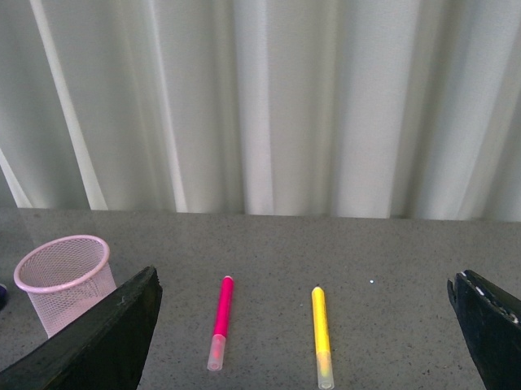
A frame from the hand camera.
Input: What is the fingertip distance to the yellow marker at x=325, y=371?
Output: 314 millimeters
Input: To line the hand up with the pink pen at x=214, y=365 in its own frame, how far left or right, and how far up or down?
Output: left 65 millimeters; down 270 millimeters
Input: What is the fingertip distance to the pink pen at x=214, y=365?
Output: 325 millimeters
